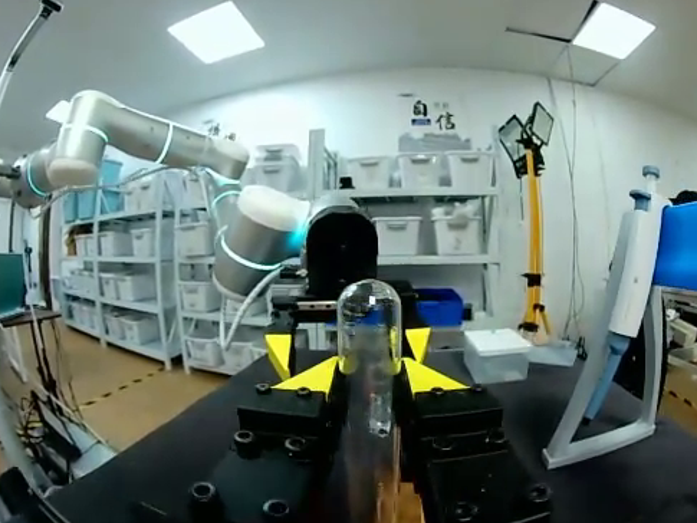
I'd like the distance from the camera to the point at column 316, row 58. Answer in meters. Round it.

2.2 m

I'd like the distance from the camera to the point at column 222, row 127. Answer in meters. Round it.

2.6 m

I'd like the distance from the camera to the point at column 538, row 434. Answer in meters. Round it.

0.3 m

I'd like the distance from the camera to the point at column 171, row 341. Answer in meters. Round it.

2.3 m

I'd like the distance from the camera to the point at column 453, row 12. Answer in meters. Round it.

1.5 m

